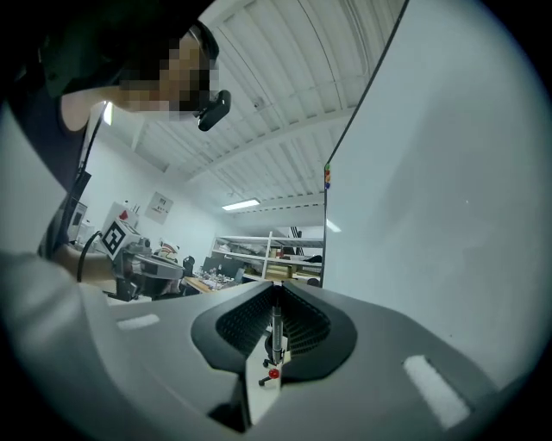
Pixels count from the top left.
[request] Estimate how far from the lens the spot at pixel <220, 130> is.
[reply] 1.62m
[request] How far does the spot at pixel <359, 288> sit from the spot at pixel <278, 258>?
[reply] 2.27m
[request] How far into the scene is the spot at pixel <278, 258>, counting from the camera?
[reply] 2.41m
[request] what depth is the spot at pixel <304, 101> at
[reply] 1.14m
[request] In this image, which is closer: the spot at pixel <227, 139> or the spot at pixel <359, 288>?
[reply] the spot at pixel <359, 288>
